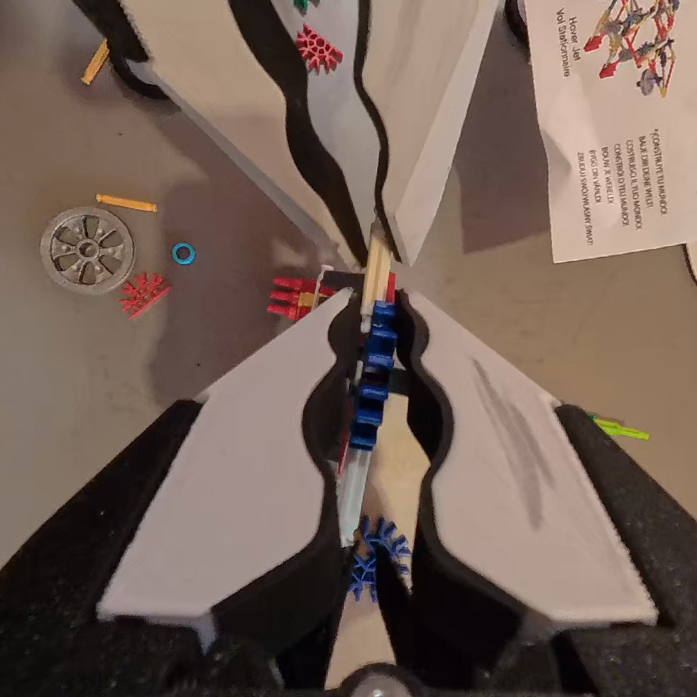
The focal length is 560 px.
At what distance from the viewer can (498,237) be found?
268 millimetres

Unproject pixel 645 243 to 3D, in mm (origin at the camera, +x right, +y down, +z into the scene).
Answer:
(94, -33, 169)

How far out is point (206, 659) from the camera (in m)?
0.062

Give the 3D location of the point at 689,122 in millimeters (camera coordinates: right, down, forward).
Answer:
(101, -67, 158)

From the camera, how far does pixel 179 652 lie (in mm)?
61

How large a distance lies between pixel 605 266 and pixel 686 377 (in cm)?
6.9

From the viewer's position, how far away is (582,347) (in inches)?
10.55

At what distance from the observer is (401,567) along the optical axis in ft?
0.849

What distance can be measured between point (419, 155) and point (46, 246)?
0.204 m

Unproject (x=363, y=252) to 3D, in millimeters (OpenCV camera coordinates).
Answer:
(4, -24, 137)

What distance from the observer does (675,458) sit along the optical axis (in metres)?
0.268

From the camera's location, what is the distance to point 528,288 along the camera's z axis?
268 millimetres

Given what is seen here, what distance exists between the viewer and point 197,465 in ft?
0.275

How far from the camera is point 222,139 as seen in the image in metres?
0.114
